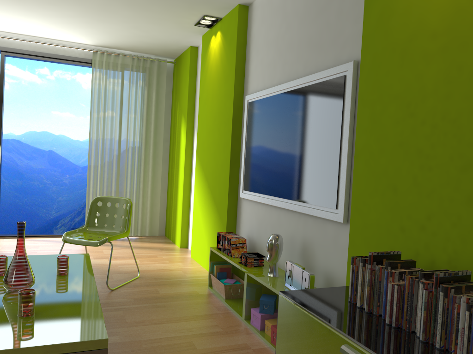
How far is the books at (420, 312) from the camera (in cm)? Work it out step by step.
Edge pixels: (426, 279), (422, 340)
Physical size ≈ 21.7 cm
Apparent size = sqrt((426 - 422)^2 + (340 - 279)^2) = 61 px
Focal length ≈ 410 px
Depth = focal length * physical size / apparent size = 410 * 21.7 / 61 = 145.9 cm
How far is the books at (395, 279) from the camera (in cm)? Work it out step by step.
Edge pixels: (414, 268), (386, 323)
Physical size ≈ 24.2 cm
Apparent size = sqrt((414 - 386)^2 + (323 - 268)^2) = 62 px
Depth = focal length * physical size / apparent size = 410 * 24.2 / 62 = 160.0 cm
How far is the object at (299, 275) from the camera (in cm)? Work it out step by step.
Edge pixels: (285, 275), (314, 275)
Physical size ≈ 18.1 cm
Apparent size = 314 - 285 = 29 px
Depth = focal length * physical size / apparent size = 410 * 18.1 / 29 = 255.9 cm
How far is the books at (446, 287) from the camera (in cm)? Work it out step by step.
Edge pixels: (451, 271), (444, 349)
Physical size ≈ 27.1 cm
Apparent size = sqrt((451 - 444)^2 + (349 - 271)^2) = 78 px
Depth = focal length * physical size / apparent size = 410 * 27.1 / 78 = 142.4 cm
